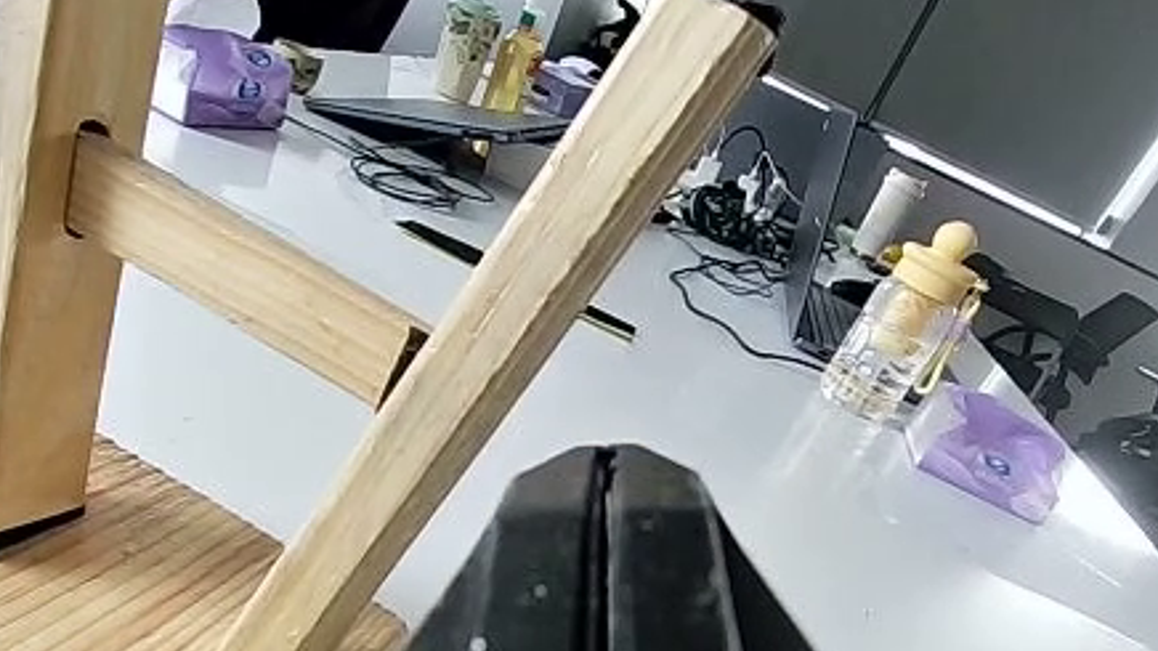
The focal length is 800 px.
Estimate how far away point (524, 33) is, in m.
1.186
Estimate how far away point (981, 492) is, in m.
0.692
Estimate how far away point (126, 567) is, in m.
0.233
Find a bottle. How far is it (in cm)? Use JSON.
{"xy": [896, 349], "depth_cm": 73.8}
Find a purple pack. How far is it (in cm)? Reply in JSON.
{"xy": [965, 439], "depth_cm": 69.3}
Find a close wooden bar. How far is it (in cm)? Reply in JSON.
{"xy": [694, 57], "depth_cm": 16.4}
